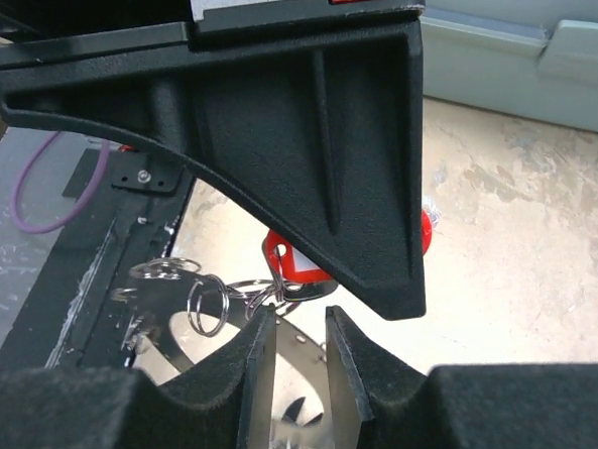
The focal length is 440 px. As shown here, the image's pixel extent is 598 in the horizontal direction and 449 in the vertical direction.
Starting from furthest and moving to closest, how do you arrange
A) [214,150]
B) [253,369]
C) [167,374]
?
[167,374]
[214,150]
[253,369]

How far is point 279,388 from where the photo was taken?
14.16 inches

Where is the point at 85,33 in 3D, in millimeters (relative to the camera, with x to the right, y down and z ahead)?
(-52, -46, 106)

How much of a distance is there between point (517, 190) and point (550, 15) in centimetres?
17.0

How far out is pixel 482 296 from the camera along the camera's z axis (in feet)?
1.31

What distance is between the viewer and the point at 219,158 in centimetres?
11.6

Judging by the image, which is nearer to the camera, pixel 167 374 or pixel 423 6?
pixel 423 6

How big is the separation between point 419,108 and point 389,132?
11mm

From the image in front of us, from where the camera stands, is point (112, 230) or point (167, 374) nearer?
point (167, 374)

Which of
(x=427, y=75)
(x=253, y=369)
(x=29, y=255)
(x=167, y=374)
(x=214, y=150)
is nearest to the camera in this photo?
(x=253, y=369)

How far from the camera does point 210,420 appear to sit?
0.05 m

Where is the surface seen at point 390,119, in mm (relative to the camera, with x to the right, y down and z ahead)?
(24, -27, 113)

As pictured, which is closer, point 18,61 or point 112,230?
point 18,61

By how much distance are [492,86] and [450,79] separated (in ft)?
0.15

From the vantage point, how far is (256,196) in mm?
118

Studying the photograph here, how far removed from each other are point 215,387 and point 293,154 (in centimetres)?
6.3

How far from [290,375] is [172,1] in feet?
1.04

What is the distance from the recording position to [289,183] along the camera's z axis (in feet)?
0.39

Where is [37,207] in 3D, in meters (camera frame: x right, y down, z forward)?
(-0.268, -0.018, 0.450)

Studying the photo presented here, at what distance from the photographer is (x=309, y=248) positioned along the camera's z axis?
0.395 ft

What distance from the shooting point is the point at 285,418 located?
33.3 centimetres

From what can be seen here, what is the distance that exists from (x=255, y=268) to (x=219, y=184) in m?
0.31

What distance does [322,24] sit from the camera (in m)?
0.09
